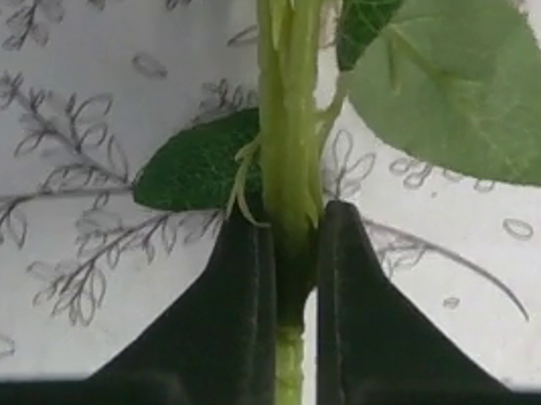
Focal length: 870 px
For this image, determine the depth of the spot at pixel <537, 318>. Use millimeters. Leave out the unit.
177
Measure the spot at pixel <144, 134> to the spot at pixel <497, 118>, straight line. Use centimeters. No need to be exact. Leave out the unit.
6
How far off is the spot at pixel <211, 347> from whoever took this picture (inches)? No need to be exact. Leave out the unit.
3
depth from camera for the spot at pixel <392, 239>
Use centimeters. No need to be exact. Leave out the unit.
16
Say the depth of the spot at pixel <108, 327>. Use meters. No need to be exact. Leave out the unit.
0.16
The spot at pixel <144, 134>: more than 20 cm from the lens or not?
No.
